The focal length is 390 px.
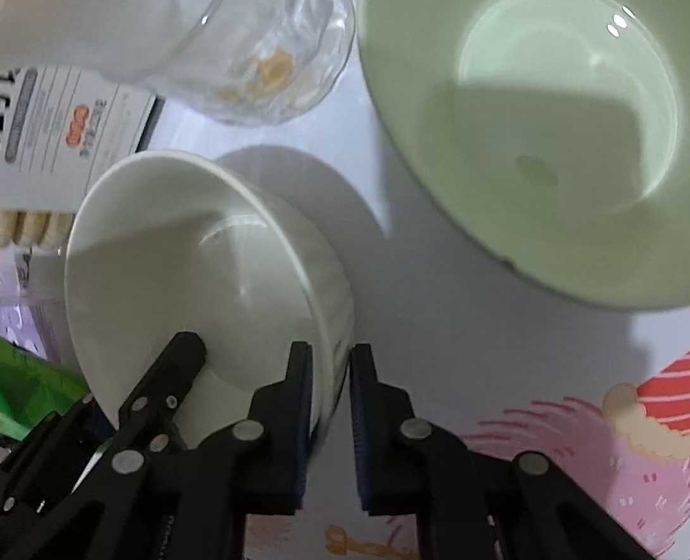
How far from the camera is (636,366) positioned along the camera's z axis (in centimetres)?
10.9

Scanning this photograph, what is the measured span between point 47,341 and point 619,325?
13.52 inches

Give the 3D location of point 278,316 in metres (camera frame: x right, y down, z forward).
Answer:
(-0.025, 0.014, 0.145)

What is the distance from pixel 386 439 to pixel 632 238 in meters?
0.10

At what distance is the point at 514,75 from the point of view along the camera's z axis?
107 mm

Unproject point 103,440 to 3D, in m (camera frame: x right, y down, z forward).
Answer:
(-0.101, 0.070, 0.131)

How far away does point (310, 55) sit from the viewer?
10.3 centimetres

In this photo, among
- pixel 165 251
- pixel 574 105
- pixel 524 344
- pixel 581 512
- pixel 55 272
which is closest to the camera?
pixel 581 512

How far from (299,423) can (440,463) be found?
3.4 centimetres

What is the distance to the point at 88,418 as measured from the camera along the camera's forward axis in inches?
5.18

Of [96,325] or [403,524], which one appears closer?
[96,325]

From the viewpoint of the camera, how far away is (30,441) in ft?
0.40

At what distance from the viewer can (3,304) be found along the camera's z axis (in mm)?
258

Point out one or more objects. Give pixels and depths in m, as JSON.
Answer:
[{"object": "tabletop", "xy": [469, 366], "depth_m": 0.131}, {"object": "green bowl", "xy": [583, 74], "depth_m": 0.098}]

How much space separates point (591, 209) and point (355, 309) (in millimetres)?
90

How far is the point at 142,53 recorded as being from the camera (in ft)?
0.22

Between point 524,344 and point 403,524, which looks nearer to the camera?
point 524,344

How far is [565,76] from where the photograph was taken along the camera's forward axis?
0.10 metres
